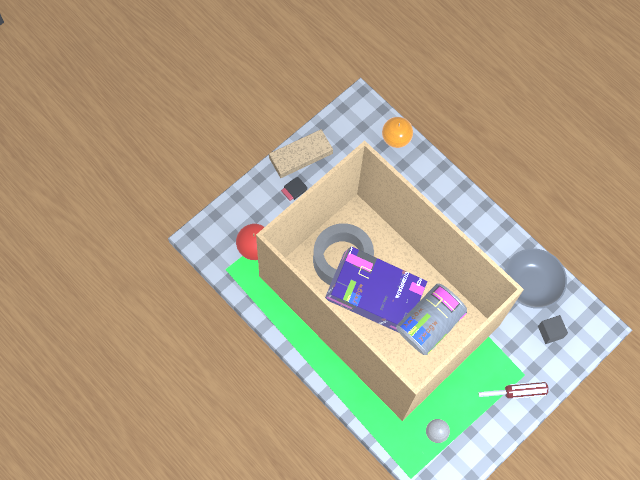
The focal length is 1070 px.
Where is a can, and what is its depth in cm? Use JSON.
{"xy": [432, 319], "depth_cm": 183.2}
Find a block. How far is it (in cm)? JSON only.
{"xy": [552, 329], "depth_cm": 195.8}
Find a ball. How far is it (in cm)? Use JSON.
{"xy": [437, 431], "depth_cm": 187.7}
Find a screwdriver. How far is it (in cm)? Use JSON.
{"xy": [520, 390], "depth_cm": 192.5}
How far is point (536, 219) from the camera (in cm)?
278.6
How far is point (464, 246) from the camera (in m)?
1.84
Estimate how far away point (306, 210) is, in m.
1.90
